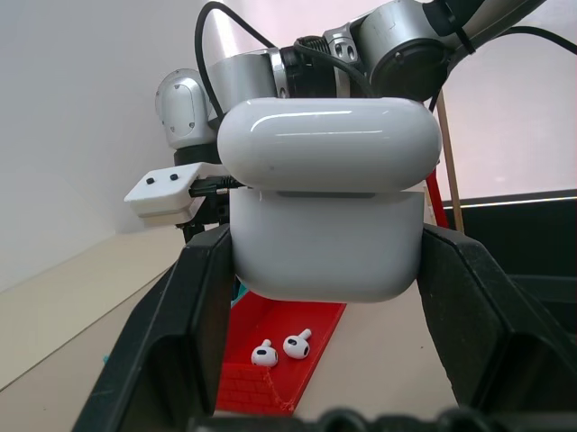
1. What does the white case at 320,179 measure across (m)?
0.048 m, roughly.
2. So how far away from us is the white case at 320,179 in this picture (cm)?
Looks like 7.9 cm.
